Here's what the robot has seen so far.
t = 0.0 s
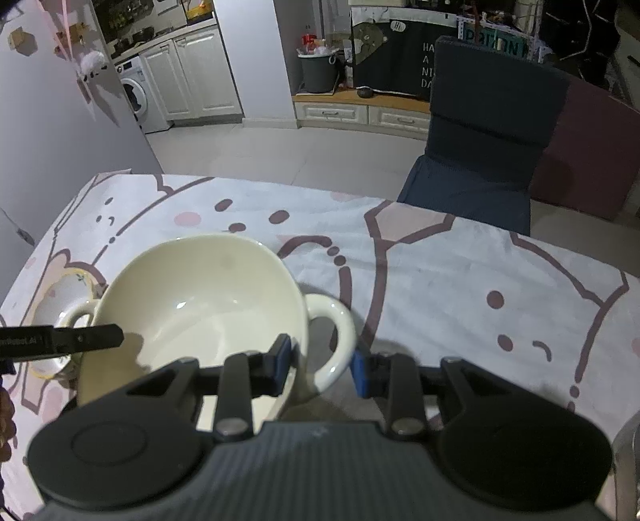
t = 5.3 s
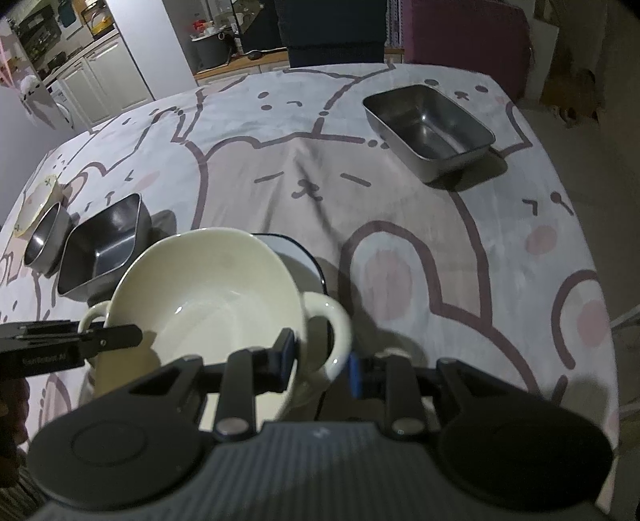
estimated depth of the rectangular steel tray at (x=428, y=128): 330 mm.
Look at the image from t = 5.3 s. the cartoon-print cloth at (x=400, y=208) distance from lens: 277 mm.
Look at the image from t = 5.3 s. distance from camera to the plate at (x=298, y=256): 205 mm.
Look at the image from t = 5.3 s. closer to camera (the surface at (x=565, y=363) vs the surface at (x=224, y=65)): The surface at (x=565, y=363).
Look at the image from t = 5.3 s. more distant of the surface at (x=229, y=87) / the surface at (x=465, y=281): The surface at (x=229, y=87).
